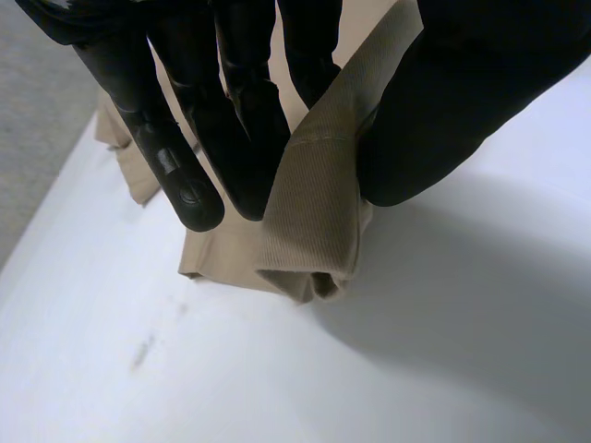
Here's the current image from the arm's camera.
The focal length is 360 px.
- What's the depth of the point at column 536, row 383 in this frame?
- 15.0 centimetres.
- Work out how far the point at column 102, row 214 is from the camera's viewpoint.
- 44.1 centimetres.
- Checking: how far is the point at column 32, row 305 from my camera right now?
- 45.8 centimetres.
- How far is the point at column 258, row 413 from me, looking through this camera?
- 20.1 centimetres.
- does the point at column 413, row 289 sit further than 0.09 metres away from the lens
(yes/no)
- Yes.
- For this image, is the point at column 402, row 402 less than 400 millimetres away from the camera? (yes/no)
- Yes.
